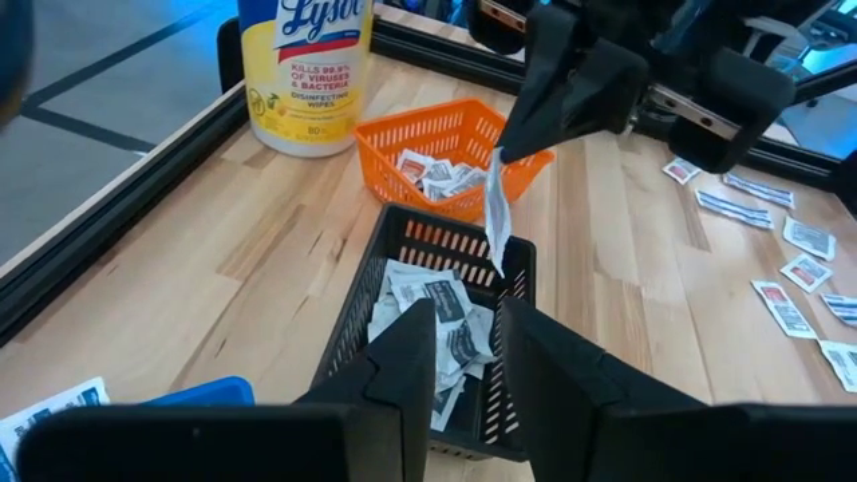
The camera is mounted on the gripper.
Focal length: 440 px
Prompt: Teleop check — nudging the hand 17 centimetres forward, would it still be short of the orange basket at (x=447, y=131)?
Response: yes

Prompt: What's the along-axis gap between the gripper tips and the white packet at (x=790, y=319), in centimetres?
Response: 25.7 centimetres

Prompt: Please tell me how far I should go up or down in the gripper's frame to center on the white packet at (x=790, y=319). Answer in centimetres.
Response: down 14.6 centimetres

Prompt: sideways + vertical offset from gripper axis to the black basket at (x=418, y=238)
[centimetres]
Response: left 2.1 centimetres, down 5.2 centimetres

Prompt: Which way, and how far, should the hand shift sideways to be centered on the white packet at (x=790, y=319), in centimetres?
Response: right 32.4 centimetres

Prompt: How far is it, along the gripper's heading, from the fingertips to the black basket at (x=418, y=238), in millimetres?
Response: 213 millimetres

